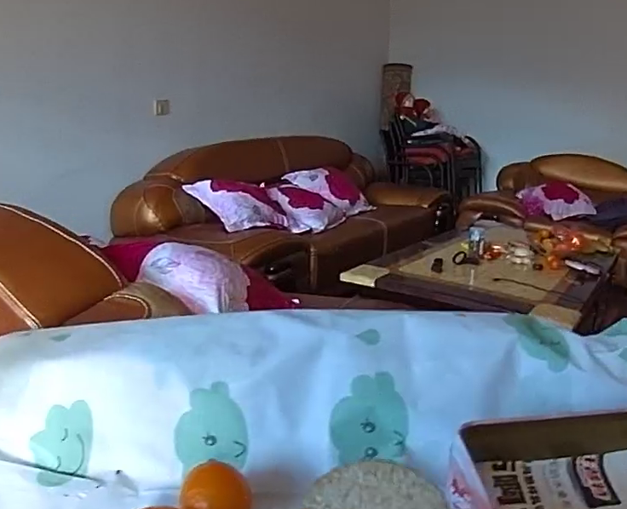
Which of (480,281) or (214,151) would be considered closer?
(480,281)

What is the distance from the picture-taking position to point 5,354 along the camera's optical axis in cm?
31.2

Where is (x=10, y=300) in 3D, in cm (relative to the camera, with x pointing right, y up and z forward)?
(-64.1, -5.5, 97.4)

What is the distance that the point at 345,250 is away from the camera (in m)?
2.564

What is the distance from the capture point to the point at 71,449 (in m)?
0.276

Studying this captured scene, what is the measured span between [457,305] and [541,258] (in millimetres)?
662

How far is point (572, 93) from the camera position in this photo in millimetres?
3822

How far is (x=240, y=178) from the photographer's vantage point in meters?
2.867

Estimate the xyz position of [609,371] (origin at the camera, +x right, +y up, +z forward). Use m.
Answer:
(0.182, -0.064, 0.278)

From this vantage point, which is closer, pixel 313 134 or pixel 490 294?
pixel 490 294

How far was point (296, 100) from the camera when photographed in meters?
3.675

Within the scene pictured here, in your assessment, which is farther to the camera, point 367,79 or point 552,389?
point 367,79

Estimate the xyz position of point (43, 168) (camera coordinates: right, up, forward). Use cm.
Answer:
(-127.4, 47.8, 223.9)

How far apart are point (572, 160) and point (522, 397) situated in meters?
3.923

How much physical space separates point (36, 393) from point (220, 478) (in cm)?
15.0

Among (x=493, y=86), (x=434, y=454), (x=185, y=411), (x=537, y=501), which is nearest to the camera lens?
(x=537, y=501)

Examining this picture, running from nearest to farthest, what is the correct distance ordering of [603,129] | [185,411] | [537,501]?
[537,501] < [185,411] < [603,129]

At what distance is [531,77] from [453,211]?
1.439 metres

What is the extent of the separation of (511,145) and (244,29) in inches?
92.97

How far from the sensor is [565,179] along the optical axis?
361.1 centimetres

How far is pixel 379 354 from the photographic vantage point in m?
0.295

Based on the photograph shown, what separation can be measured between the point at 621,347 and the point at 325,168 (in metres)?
3.092

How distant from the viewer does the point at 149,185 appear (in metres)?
2.541
